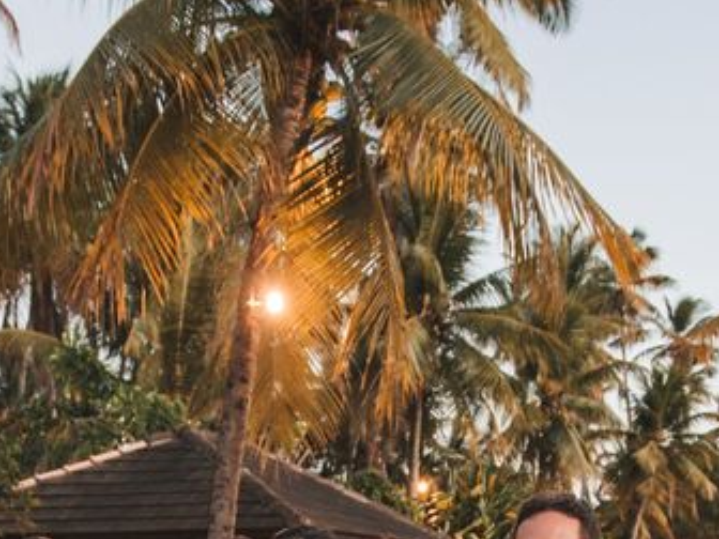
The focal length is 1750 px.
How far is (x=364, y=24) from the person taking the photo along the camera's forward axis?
52.6ft

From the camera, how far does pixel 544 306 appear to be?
15804 millimetres

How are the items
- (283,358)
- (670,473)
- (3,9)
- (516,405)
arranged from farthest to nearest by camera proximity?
(670,473) → (516,405) → (3,9) → (283,358)

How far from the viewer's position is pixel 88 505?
23.5 metres

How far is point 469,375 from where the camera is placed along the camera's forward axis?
1672 inches

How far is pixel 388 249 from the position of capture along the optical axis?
16530 mm

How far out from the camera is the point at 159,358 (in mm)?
39177

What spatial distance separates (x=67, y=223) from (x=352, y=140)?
2822 millimetres

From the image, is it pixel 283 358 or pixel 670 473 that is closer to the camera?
pixel 283 358

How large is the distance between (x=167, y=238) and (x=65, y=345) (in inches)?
750

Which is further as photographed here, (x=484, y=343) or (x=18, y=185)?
(x=484, y=343)

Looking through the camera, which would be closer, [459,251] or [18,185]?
[18,185]

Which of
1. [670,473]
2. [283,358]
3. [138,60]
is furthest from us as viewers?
[670,473]

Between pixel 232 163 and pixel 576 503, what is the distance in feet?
40.2

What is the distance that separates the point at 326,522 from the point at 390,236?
800 centimetres

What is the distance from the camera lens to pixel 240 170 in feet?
55.6

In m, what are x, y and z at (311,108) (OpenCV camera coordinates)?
(-0.46, -1.55, 16.71)

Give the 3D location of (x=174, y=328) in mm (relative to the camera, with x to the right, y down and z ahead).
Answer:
(-4072, 1293, 38507)

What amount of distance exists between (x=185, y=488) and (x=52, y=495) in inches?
78.4

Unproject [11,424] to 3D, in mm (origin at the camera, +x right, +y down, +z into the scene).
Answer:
(-6115, 2727, 30817)

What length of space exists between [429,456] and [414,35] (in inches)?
1451

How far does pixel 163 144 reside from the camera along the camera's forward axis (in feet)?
53.8

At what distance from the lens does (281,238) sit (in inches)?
687
